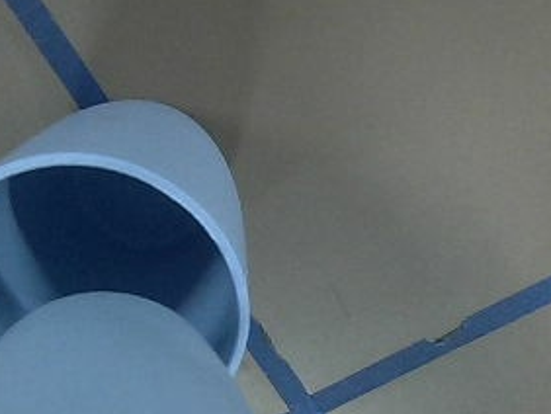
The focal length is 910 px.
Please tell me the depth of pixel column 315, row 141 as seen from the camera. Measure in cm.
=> ~30.5 centimetres
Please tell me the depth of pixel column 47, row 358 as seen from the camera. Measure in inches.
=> ~6.4 inches
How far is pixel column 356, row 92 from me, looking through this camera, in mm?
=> ~298 millimetres
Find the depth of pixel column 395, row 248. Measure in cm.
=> ~31.7 centimetres
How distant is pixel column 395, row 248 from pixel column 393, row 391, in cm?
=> ~5.8 centimetres
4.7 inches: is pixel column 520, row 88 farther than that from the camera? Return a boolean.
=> True
